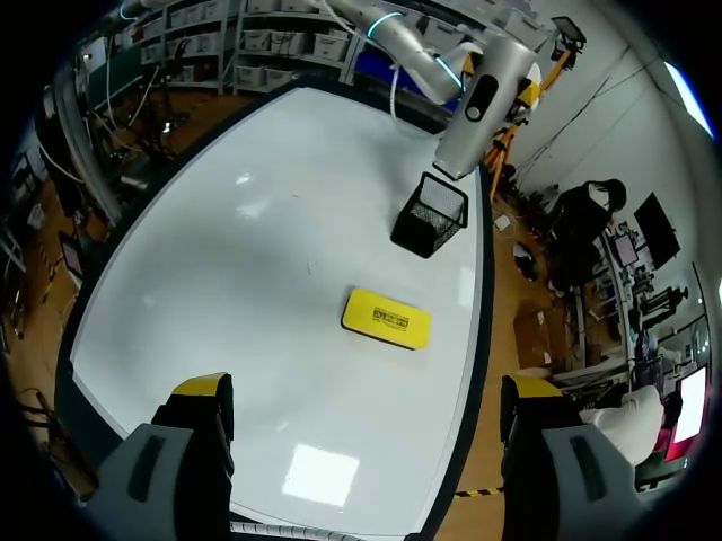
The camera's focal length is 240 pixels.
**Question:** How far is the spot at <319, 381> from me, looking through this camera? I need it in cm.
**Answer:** Estimated at 25.2cm.

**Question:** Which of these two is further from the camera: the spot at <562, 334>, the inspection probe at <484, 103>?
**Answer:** the spot at <562, 334>

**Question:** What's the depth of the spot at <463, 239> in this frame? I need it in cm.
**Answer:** Close to 42.1cm.

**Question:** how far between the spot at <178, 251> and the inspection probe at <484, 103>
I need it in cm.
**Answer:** Straight line: 41.4cm.

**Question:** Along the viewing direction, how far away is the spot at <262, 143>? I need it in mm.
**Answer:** Around 383mm.

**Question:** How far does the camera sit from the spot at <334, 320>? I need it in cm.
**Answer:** About 28.8cm.

